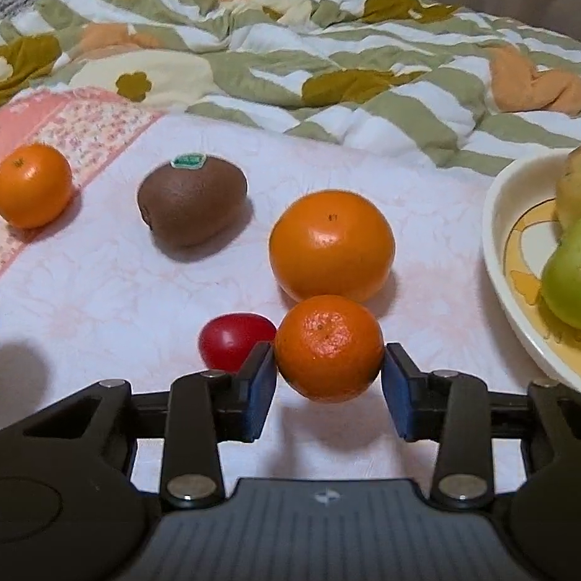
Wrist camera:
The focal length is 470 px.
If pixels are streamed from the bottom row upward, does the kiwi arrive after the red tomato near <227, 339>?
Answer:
yes
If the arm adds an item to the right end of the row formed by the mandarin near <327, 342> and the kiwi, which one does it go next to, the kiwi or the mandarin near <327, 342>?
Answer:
the mandarin
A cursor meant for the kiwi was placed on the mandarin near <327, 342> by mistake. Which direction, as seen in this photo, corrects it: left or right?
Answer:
left
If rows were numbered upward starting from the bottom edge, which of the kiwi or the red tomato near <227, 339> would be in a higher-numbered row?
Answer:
the kiwi
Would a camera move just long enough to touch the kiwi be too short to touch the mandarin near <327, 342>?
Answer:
no
